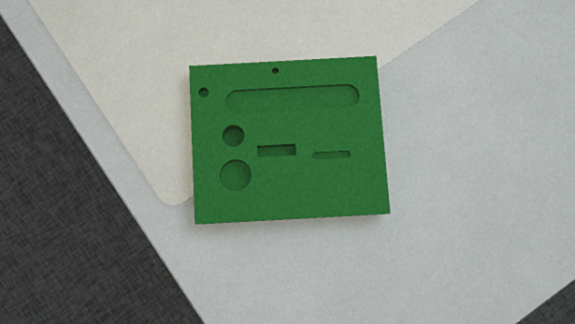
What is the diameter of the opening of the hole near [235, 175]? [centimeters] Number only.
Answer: 3
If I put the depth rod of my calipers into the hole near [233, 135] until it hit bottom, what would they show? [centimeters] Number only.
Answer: 2
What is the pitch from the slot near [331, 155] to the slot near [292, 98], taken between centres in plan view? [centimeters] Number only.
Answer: 6
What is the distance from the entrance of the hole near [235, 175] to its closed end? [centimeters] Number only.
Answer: 1
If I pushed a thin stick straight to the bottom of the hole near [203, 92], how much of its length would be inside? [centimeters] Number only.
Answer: 1
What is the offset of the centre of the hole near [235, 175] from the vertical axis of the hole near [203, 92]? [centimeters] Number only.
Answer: 8
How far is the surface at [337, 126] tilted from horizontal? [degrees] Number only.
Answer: 0
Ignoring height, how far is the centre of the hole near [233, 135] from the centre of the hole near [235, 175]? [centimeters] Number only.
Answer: 4
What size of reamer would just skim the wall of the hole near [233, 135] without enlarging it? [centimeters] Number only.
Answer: 2
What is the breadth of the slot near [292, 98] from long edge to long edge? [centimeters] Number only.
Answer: 2
